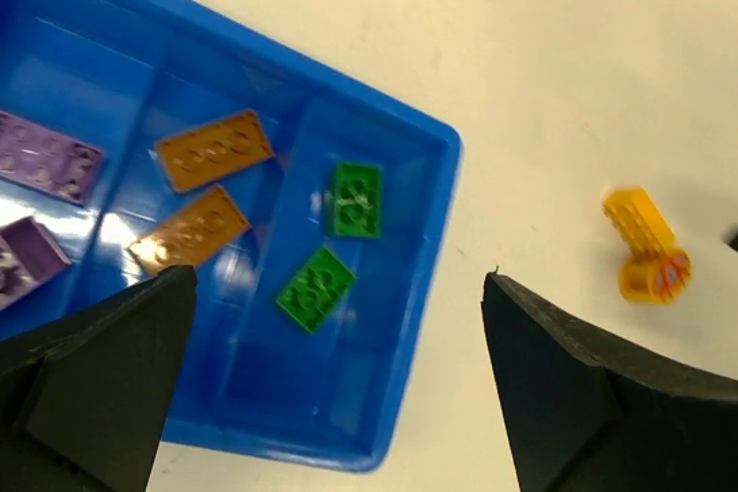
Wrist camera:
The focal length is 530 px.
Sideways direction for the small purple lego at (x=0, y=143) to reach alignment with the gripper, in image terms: right.
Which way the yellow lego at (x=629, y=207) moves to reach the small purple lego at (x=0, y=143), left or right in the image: left.
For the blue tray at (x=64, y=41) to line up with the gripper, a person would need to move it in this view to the right.
